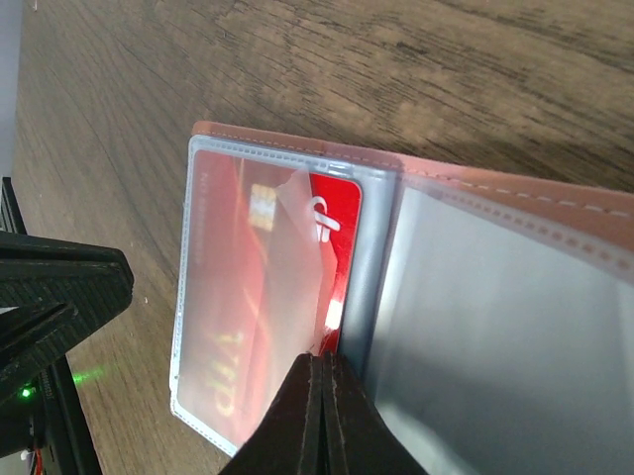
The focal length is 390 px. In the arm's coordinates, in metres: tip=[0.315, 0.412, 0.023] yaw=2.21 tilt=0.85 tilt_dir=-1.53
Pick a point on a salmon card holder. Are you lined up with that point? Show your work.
Salmon card holder: at (485, 326)
Going straight down, the gripper lands at: (342, 368)
Offset right in the picture: about 0.041 m
Offset up in the picture: about 0.020 m
Picture right, in the arm's axes = (cos(yaw), sin(yaw)) = (cos(2.21), sin(2.21)) = (-0.597, 0.803)
Picture up, in the arm's axes = (-sin(yaw), cos(yaw)) = (-0.803, -0.597)
Move = offset right * picture right + offset up * picture up = 0.041 * (-0.597, 0.803) + 0.020 * (-0.803, -0.597) = (-0.041, 0.021) m
Goal = tip + move = (0.315, 0.412) + (-0.041, 0.021) = (0.274, 0.433) m
Length of the move = sqrt((-0.041)^2 + 0.021^2) = 0.046 m
Lined up (within 0.02 m)? 0.046 >= 0.02, so no
